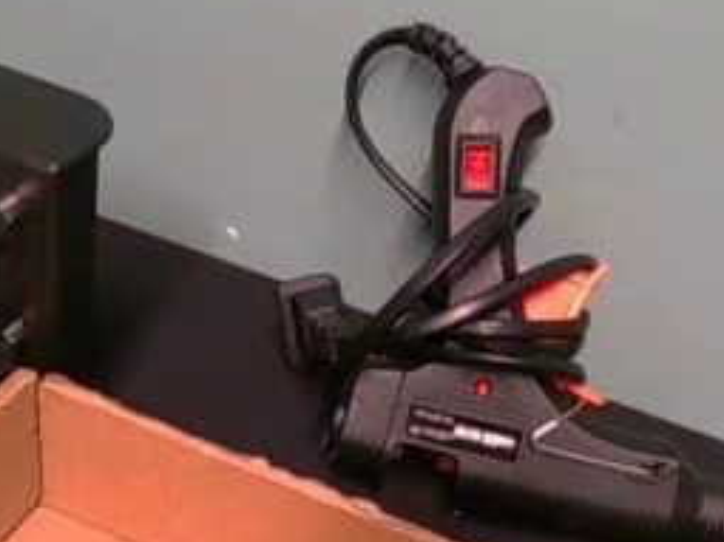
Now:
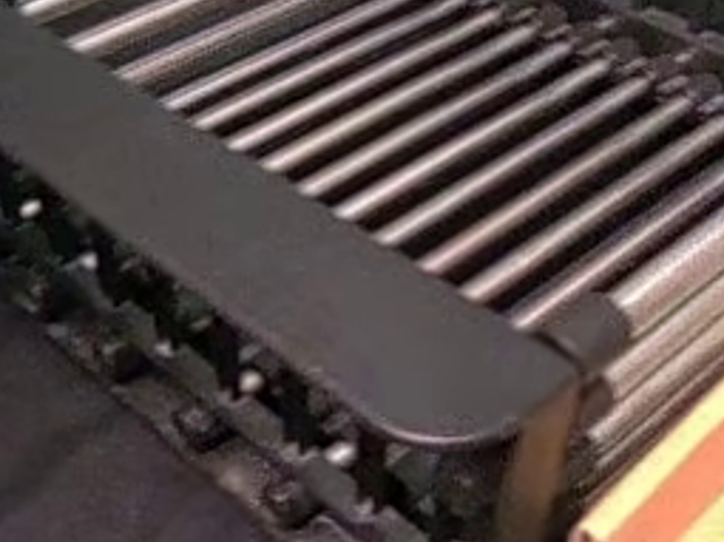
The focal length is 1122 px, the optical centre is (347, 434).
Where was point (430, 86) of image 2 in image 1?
out of view
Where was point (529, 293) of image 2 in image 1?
out of view
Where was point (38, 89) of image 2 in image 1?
out of view
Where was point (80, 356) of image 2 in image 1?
out of view
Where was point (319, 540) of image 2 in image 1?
out of view
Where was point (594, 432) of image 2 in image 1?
out of view
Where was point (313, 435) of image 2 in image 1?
out of view
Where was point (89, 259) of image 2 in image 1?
out of view
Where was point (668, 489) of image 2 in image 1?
out of view
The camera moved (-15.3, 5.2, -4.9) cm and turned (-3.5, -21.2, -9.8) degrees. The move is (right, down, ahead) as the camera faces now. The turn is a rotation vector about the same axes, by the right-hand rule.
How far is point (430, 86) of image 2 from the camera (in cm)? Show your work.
Same point in image 1: out of view, so can't triangulate
Depth ≈ 36.5 cm
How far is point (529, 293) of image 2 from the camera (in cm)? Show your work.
Same point in image 1: out of view, so can't triangulate
Depth ≈ 31.1 cm
